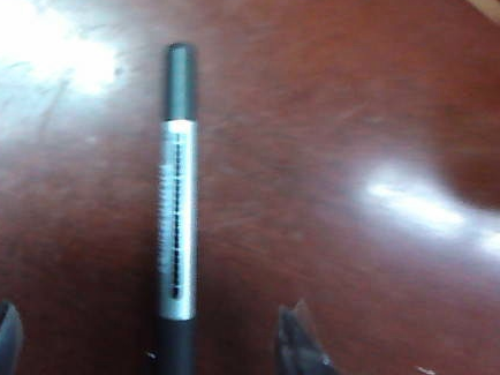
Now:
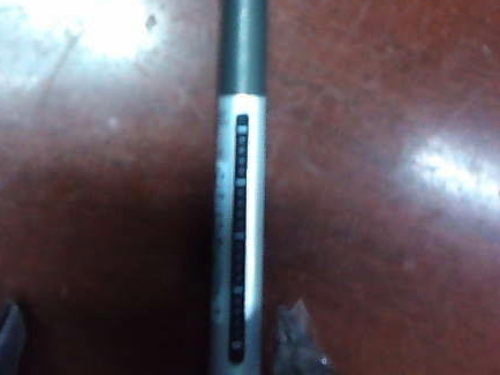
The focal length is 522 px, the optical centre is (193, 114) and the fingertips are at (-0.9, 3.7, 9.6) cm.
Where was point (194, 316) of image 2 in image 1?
[148, 271]
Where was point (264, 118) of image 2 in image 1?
[195, 136]
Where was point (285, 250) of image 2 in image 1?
[212, 226]
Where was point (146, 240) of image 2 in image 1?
[114, 220]
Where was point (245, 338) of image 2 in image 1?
[184, 283]
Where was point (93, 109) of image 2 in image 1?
[78, 130]
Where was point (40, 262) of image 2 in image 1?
[41, 236]
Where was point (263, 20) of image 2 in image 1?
[192, 71]
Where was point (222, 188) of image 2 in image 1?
[166, 182]
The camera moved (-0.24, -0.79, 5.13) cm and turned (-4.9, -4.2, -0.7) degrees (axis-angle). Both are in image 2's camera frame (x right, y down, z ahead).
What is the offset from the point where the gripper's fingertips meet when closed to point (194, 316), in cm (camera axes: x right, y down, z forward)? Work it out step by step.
In image 1: (148, 271)
Lens distortion: small
Without the rotation = (148, 271) rotated by (4.9, 4.2, 0.7) degrees = (185, 223)
Parallax in y = 223 − 316 = -93 px
Pixels from centre = 223 − 114 = 109 px
Depth = (focal length × move down − pixels from centre × move ahead) ÷ parallax = (522 × (-0.79) − 109 × 5.13) ÷ (-93) = (-412.38 − 559.17) ÷ (-93) = -971.55 ÷ (-93) = 10.4 cm
Right of the camera = (x − centre x) × depth ÷ focal length = (194 − 193) × 10.4 ÷ 522 = 0.0 cm
Down from the camera = (y − centre y) × depth ÷ focal length = (316 − 114) × 10.4 ÷ 522 = 4.0 cm
Offset = (right, down, depth) − fingertips = (0.0, 4.0, 10.4) − (-0.9, 3.7, 9.6) = (0.9, 0.3, 0.8) cm
Is that point where the fingertips would close? maybe
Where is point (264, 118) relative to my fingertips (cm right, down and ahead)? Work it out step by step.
In image 1: (195, 136)
Lens distortion: small
Without the rotation = (195, 136) rotated by (4.9, 4.2, 0.7) degrees = (233, 92)
Parallax in x = 233 − 264 = -31 px
Pixels from centre = 233 − 193 = 40 px
Depth = (focal length × move right − pixels from centre × move ahead) ÷ parallax = (522 × (-0.24) − 40 × 5.13) ÷ (-31) = (-125.28 − 205.2) ÷ (-31) = -330.48 ÷ (-31) = 10.7 cm
Right of the camera = (x − centre x) × depth ÷ focal length = (264 − 193) × 10.7 ÷ 522 = 1.5 cm
Down from the camera = (y − centre y) × depth ÷ focal length = (118 − 114) × 10.7 ÷ 522 = 0.1 cm
Offset = (right, down, depth) − fingertips = (1.5, 0.1, 10.7) − (-0.9, 3.7, 9.6) = (2.4, -3.6, 1.1) cm
Is that point where the fingertips would close? no
